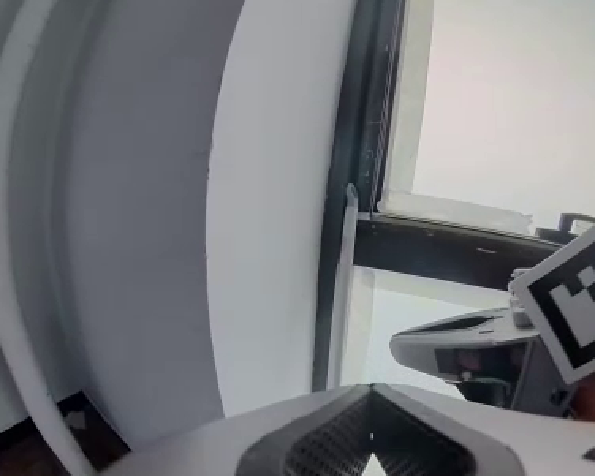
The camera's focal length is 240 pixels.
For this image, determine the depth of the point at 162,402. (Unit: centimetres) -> 32 cm.
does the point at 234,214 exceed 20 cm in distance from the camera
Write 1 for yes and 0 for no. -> 1
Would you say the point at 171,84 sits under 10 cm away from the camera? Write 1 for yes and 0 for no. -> 0
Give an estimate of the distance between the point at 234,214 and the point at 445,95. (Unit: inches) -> 19 in.
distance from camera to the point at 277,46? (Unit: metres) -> 0.24 m.
